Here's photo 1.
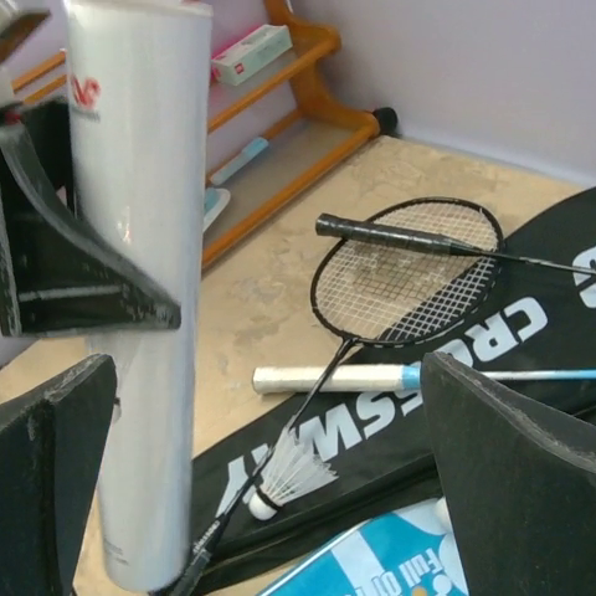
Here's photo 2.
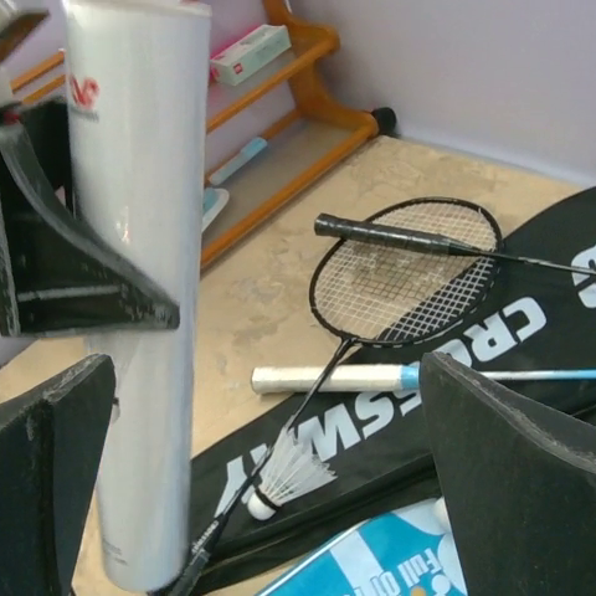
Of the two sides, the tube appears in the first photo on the left.
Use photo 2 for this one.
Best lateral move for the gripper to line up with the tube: left.
